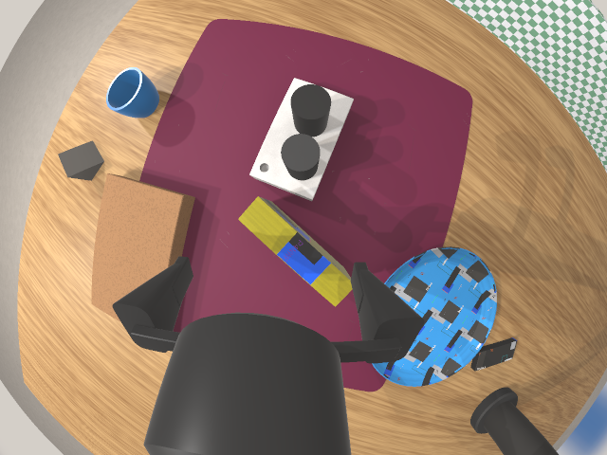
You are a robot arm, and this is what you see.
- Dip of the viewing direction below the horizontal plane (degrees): 87°
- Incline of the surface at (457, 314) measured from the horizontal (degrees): 0°
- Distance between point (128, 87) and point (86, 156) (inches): 4 inches
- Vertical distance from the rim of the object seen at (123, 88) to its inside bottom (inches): 2 inches
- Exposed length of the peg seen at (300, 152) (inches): 2 inches
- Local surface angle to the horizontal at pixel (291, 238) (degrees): 0°
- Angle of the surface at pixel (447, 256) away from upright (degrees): 58°
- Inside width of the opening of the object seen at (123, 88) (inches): 2 inches
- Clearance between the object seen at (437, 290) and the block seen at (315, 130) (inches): 4 inches
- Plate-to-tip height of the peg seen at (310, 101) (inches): 2 inches
